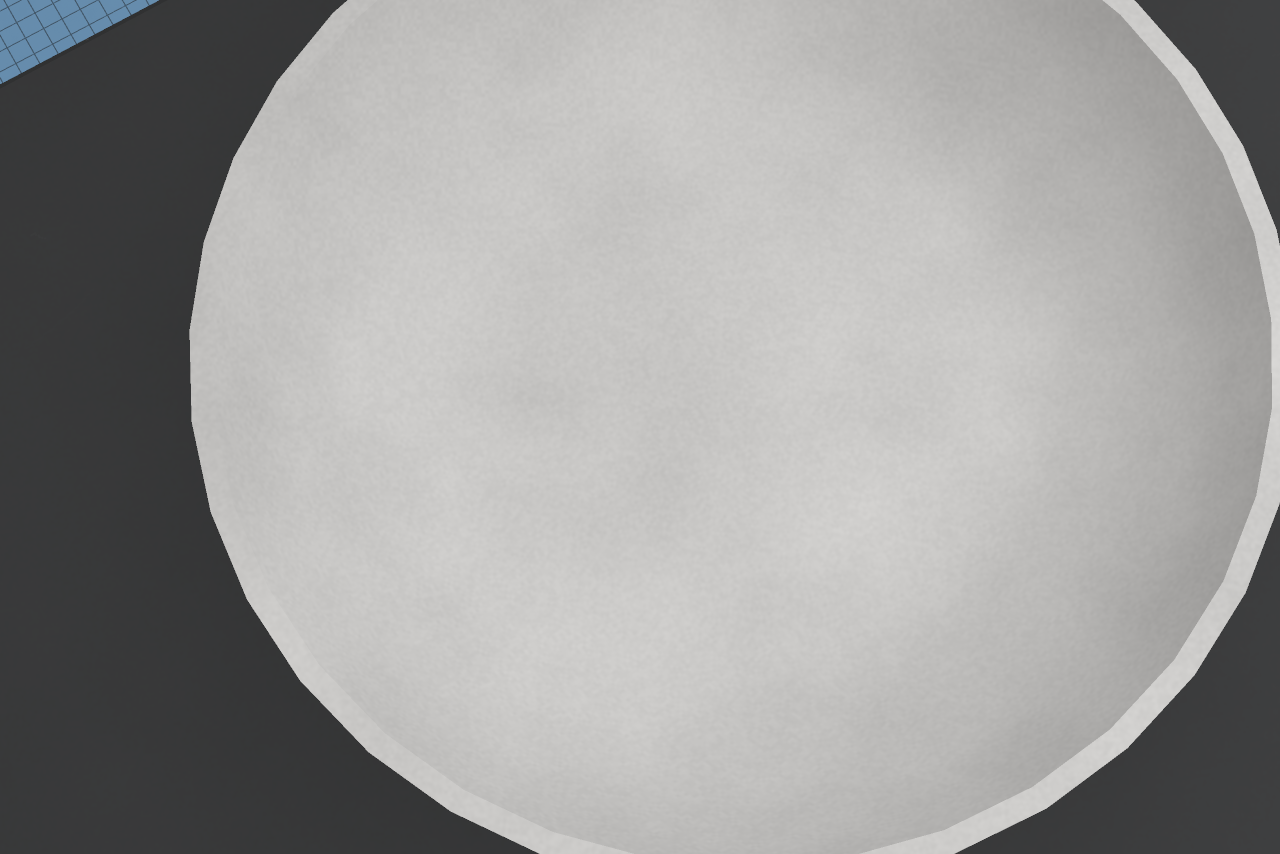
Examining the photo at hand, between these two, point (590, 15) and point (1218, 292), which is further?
point (590, 15)

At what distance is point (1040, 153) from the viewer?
0.896 ft

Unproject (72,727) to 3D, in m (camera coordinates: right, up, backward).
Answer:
(-0.078, -0.041, -0.264)

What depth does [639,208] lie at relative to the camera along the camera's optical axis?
28.0 cm

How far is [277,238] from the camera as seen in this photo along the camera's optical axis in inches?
10.30

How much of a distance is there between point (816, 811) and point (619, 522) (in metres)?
0.050

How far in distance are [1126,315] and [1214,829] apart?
0.231 ft

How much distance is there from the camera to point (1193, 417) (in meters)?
0.255

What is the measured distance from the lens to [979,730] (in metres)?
0.245

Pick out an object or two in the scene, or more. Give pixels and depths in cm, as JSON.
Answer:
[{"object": "bowl", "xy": [741, 406], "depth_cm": 27.1}]

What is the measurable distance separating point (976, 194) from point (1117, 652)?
0.072m

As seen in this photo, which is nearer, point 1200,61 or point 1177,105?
point 1177,105

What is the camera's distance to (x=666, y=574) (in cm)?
26.4

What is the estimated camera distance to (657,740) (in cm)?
25.1

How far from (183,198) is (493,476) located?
0.065 m

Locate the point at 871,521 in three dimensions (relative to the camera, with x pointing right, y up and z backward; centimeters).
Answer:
(3.2, -1.3, -26.6)

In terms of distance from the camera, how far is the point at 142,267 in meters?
0.283

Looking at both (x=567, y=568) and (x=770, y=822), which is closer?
(x=770, y=822)
